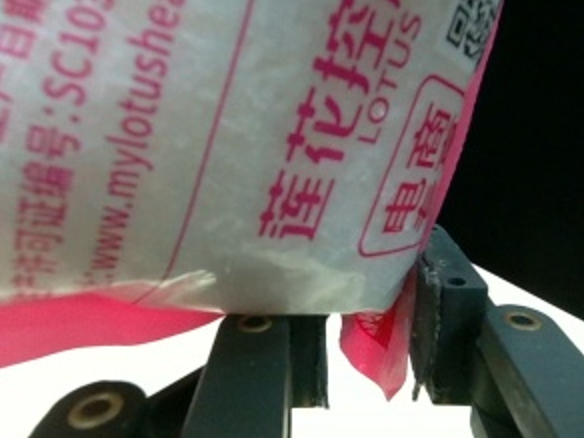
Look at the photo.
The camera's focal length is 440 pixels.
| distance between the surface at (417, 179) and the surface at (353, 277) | 1.9 centimeters. |
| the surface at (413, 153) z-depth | 6.4 centimeters. |
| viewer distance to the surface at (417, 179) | 6.7 centimeters. |
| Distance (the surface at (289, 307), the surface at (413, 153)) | 3.2 centimeters. |
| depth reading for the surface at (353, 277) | 7.2 centimeters. |
